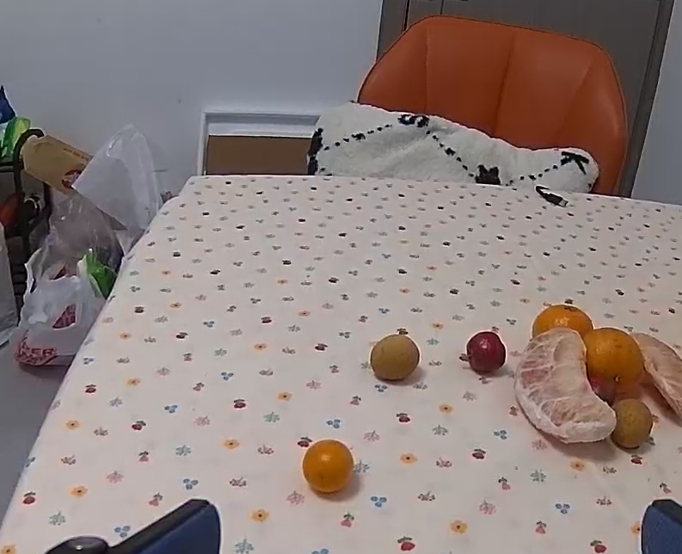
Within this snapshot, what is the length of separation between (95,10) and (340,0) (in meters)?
0.715

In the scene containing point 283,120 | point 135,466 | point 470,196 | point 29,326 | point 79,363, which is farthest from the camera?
point 283,120

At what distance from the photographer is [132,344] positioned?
38.7 centimetres

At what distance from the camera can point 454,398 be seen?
1.165 ft

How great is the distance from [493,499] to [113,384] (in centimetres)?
21.9

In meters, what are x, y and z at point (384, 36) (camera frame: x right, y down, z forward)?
(0.108, -0.697, 1.764)

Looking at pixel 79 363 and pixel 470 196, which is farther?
pixel 470 196

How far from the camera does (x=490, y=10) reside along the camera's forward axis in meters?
1.733

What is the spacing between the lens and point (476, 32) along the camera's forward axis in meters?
1.125

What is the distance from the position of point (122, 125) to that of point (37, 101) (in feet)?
0.980

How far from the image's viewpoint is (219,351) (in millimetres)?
386

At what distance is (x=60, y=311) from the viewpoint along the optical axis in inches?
62.46

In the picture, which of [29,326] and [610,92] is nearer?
[610,92]

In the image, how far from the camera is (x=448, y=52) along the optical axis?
1116 millimetres

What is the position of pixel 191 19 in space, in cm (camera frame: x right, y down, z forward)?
(-44.7, -74.4, 171.5)

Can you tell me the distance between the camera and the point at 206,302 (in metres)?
0.437

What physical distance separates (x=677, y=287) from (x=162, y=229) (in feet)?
1.481

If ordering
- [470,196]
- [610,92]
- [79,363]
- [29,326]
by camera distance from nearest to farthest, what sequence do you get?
[79,363] → [470,196] → [610,92] → [29,326]

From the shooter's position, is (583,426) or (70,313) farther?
(70,313)

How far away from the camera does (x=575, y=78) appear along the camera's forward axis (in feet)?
3.434

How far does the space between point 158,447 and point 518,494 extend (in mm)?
181

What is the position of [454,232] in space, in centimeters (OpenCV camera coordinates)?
(10.1, -4.1, 57.0)

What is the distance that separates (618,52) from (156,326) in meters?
1.842
